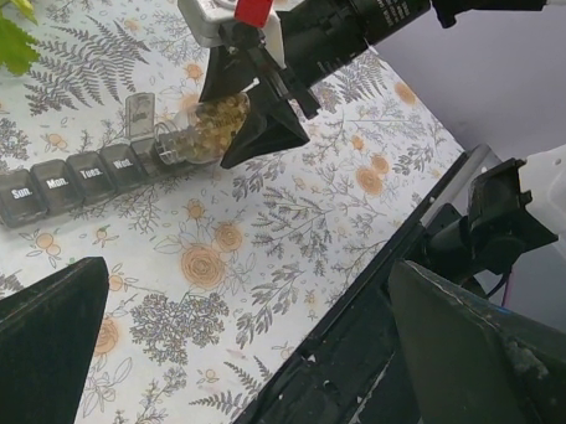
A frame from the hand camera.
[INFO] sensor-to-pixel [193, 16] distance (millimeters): 287
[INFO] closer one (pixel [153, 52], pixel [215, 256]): pixel [215, 256]
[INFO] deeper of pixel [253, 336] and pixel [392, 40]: pixel [392, 40]
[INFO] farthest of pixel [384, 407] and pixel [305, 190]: pixel [305, 190]
